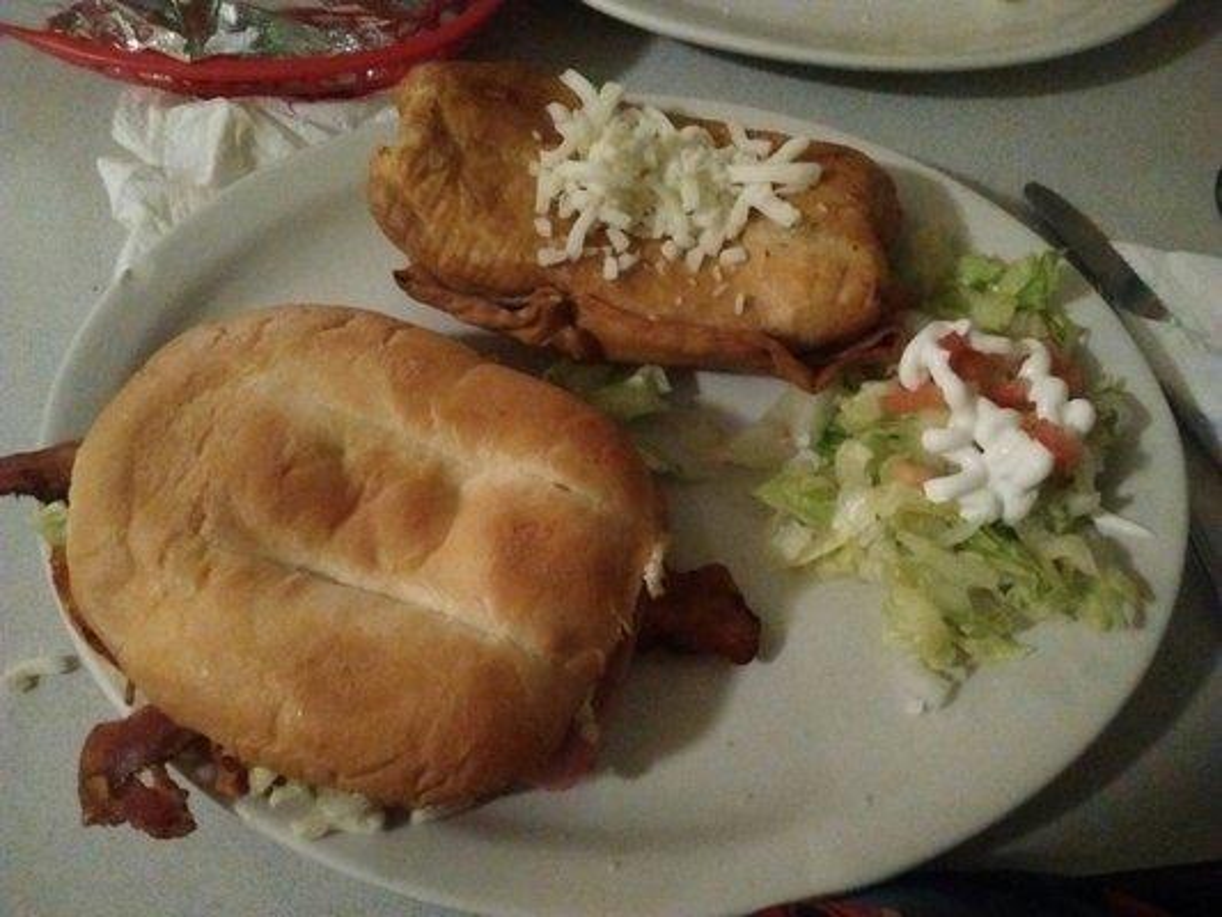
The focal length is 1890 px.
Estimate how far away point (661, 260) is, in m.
0.497
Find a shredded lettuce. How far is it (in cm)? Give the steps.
Location: (934, 542)
Edges: (948, 675), (966, 257)
Size in the image = √((966 - 948)² + (675 - 257)²) = 418 px
True size ≈ 10.4 cm
Distance from the camera = focal length · true size / size in the image = 1890 · 10.4 / 418 = 47.0 cm
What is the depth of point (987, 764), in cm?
44.4
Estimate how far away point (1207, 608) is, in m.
0.488
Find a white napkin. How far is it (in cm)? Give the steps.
Location: (205, 152)
Edges: (106, 186), (386, 97)
Size in the image = √((386 - 106)² + (186 - 97)²) = 294 px
True size ≈ 8.6 cm
Distance from the camera = focal length · true size / size in the image = 1890 · 8.6 / 294 = 55.3 cm
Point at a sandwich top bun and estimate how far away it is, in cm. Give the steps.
Location: (361, 553)
Edges: (76, 475), (631, 622)
Size in the image = √((631 - 76)² + (622 - 475)²) = 574 px
True size ≈ 13.2 cm
Distance from the camera = focal length · true size / size in the image = 1890 · 13.2 / 574 = 43.5 cm
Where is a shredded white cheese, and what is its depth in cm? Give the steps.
Location: (656, 182)
Edges: (535, 170), (812, 184)
Size in the image = √((812 - 535)² + (184 - 170)²) = 277 px
True size ≈ 7.3 cm
Distance from the camera = focal length · true size / size in the image = 1890 · 7.3 / 277 = 49.8 cm
